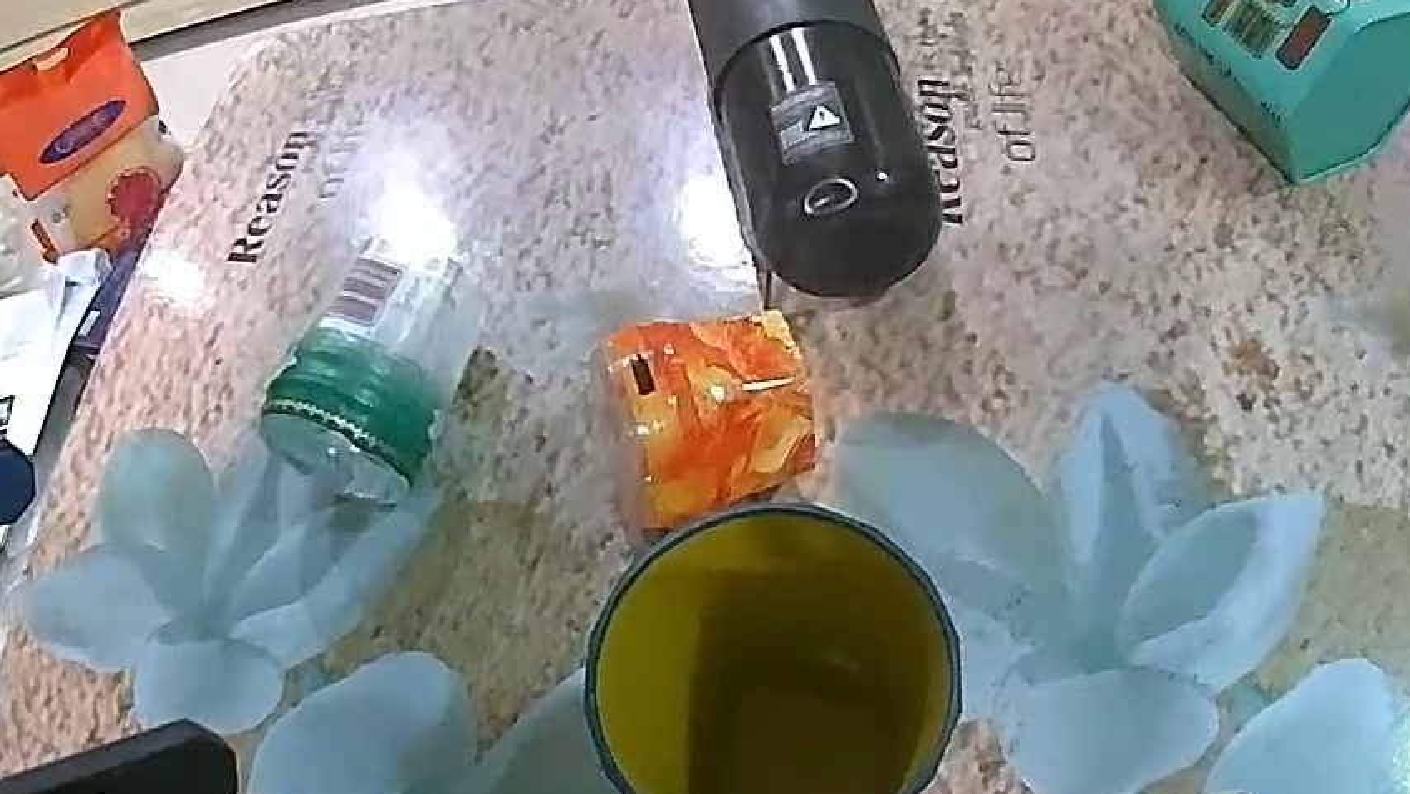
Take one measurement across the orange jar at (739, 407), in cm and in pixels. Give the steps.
Physical span ≈ 5.2 cm
Endpoints: (631, 431), (811, 392)
Span in the image = √((811 - 631)² + (431 - 392)²) = 184 px
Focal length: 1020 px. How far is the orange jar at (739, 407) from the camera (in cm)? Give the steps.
Distance = focal length × physical span / span in the image = 1020 × 5.2 / 184 = 28.8 cm
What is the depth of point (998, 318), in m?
0.34
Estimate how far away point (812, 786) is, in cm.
26.7
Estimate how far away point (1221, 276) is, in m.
0.34
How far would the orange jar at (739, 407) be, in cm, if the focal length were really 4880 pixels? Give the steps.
Distance = focal length × physical span / span in the image = 4880 × 5.2 / 184 = 137.9 cm
